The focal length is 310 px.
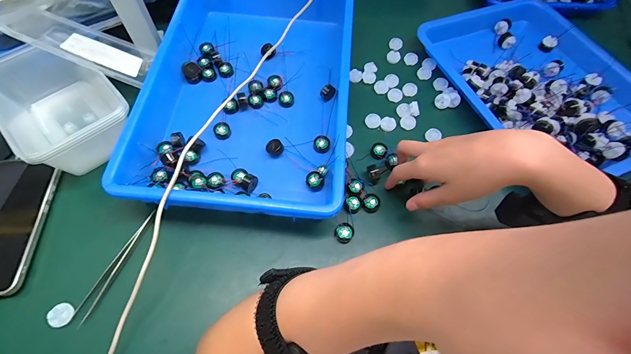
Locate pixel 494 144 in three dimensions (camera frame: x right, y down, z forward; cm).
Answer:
(14.7, -2.7, 25.5)

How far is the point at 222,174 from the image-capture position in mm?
377

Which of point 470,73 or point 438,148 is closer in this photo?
point 438,148

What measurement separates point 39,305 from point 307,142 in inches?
13.03

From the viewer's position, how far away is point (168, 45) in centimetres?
40.0

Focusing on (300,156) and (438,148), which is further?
(300,156)

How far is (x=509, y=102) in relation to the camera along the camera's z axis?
426 millimetres

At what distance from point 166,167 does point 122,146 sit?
0.173ft

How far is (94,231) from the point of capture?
362mm

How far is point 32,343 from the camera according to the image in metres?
0.30

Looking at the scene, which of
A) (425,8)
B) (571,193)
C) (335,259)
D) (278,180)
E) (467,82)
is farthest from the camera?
(425,8)

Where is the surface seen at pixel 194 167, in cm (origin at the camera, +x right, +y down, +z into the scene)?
(-14.8, -1.2, 38.1)

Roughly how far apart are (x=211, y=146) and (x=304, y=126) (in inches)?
4.90

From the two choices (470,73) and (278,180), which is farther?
(470,73)

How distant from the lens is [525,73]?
1.470ft

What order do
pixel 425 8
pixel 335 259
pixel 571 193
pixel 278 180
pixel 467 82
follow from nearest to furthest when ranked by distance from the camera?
pixel 571 193
pixel 335 259
pixel 278 180
pixel 467 82
pixel 425 8

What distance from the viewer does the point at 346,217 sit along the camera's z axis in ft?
1.18

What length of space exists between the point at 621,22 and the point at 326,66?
593 mm

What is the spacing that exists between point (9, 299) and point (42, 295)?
0.089 ft

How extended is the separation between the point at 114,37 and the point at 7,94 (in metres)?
0.15

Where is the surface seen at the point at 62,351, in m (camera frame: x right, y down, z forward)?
(-0.242, 0.167, 0.297)

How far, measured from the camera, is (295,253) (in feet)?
1.12

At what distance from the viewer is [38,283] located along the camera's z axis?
321mm
